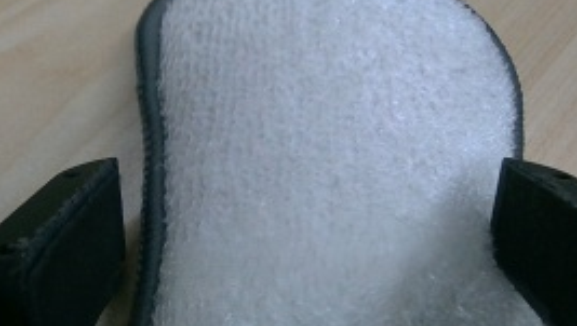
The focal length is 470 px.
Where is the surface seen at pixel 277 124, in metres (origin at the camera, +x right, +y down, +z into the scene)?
(-0.002, -0.008, 0.097)

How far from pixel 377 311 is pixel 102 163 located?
0.056m

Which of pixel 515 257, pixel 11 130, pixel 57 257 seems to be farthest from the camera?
pixel 11 130

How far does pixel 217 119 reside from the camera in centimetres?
9.6

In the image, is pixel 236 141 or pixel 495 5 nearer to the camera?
pixel 236 141

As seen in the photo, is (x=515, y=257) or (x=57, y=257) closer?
(x=57, y=257)

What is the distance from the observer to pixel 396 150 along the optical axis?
0.323 feet

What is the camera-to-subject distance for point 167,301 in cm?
8.1

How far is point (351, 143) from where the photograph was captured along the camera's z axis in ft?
0.319

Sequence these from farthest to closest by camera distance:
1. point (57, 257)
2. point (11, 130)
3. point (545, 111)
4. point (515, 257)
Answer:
point (545, 111) → point (11, 130) → point (515, 257) → point (57, 257)

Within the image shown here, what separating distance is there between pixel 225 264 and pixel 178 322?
13mm

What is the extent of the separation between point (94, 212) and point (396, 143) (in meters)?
0.061

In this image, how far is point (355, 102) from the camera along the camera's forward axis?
0.334 ft

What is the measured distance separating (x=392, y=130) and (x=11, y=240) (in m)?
0.073

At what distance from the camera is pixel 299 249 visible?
86mm

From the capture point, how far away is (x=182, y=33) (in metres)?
0.106

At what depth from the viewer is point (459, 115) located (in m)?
0.106

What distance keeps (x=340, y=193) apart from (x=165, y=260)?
0.035m

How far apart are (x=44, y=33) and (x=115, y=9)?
0.020 m

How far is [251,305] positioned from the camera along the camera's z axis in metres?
0.081

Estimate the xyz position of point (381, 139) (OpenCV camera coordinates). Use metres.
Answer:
(0.019, -0.005, 0.099)

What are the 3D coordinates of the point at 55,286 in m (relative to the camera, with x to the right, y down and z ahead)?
(-0.033, 0.018, 0.066)

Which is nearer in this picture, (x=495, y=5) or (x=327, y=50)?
(x=327, y=50)
